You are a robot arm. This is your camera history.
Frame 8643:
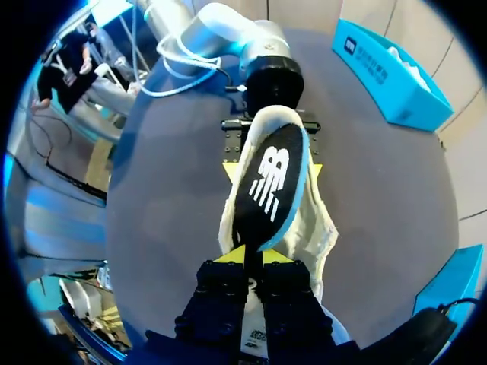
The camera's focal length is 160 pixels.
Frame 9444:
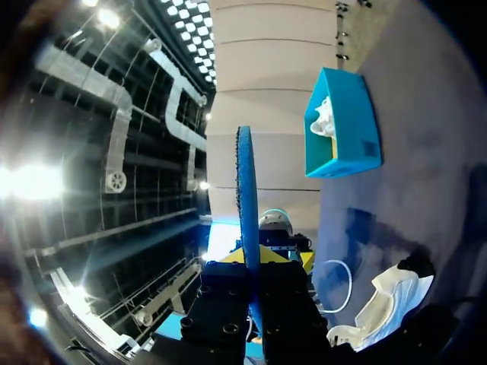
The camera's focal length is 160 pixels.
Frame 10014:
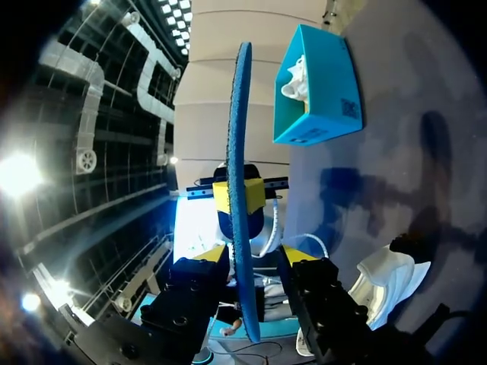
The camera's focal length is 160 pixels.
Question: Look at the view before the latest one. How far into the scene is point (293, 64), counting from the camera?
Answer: 167.1 centimeters from the camera.

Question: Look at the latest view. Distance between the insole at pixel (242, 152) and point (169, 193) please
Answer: Roughly 665.3 centimeters.

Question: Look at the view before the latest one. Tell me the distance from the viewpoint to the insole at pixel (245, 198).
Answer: Estimated at 7.9 centimeters.

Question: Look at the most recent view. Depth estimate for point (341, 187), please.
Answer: 38.0 centimeters, roughly.

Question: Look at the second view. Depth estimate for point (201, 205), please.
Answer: It's roughly 636.1 centimeters from the lens.

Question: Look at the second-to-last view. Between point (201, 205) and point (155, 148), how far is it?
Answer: About 306.3 centimeters, straight-line.

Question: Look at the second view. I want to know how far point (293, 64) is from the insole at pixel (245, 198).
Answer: Approximately 238.2 centimeters.

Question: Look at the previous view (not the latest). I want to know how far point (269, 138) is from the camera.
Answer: 179.1 centimeters.

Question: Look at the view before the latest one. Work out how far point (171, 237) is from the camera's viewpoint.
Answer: 472.1 centimeters, roughly.

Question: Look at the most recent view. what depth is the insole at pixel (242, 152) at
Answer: Approximately 9.8 centimeters.

